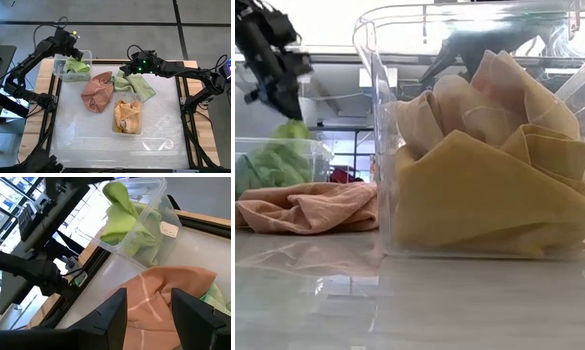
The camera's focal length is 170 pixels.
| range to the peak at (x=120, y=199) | 372 mm |
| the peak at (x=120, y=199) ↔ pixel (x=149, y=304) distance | 230 mm |
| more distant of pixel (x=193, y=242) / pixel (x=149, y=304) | Pixel (x=193, y=242) |
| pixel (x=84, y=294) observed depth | 588 mm |
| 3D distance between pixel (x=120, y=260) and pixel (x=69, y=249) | 404 mm |
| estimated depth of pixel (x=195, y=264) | 363 mm |
